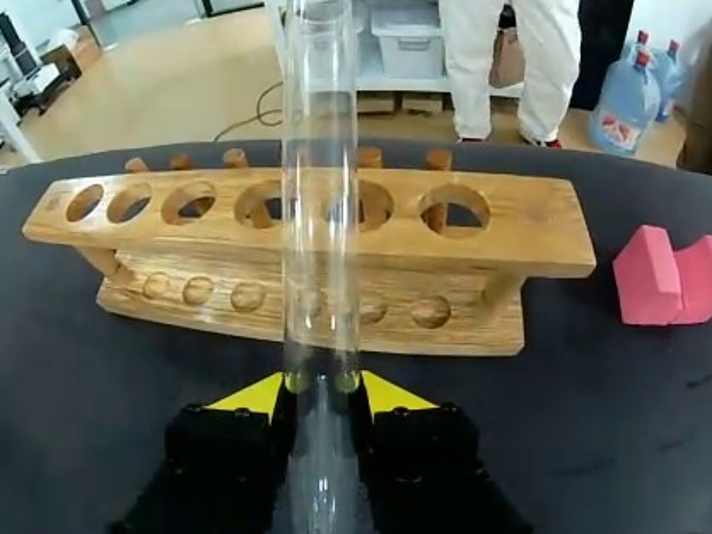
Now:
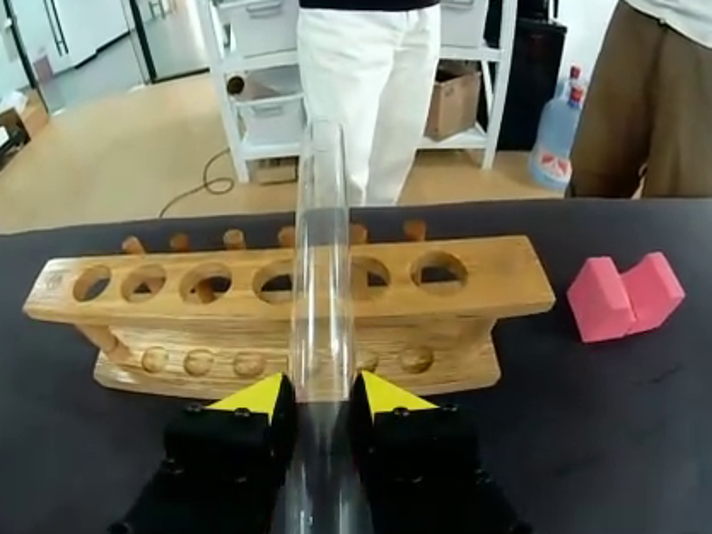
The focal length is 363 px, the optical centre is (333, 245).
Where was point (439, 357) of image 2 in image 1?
[457, 313]
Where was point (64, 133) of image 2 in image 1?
[116, 67]
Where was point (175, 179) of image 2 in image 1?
[228, 111]
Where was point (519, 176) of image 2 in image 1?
[581, 137]
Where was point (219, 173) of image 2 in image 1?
[272, 105]
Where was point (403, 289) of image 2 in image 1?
[408, 224]
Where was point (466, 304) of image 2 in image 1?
[491, 254]
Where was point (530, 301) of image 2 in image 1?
[566, 260]
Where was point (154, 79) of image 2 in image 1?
[210, 13]
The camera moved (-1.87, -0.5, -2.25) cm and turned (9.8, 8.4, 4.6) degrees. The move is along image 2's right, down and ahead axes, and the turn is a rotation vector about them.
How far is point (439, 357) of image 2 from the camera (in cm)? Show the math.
In image 1: (457, 313)
Lens distortion: too large to triangulate
Depth by eye ≈ 17.9 cm
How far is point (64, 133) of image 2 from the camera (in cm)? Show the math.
In image 1: (116, 67)
Lens distortion: too large to triangulate
Depth by eye ≈ 240.0 cm
